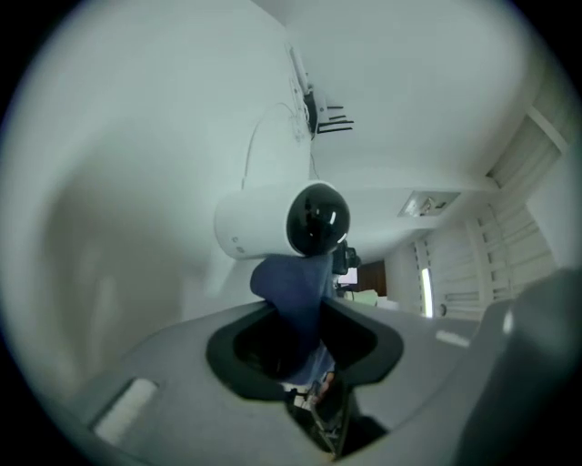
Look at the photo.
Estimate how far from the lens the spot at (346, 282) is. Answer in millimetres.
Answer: 2213 millimetres
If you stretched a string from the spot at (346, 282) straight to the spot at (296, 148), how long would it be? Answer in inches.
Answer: 91.5 inches
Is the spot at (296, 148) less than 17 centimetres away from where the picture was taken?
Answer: no
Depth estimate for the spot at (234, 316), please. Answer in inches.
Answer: 2.8 inches
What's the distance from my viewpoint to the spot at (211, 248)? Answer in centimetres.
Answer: 10.0 centimetres
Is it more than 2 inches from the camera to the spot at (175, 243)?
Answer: yes
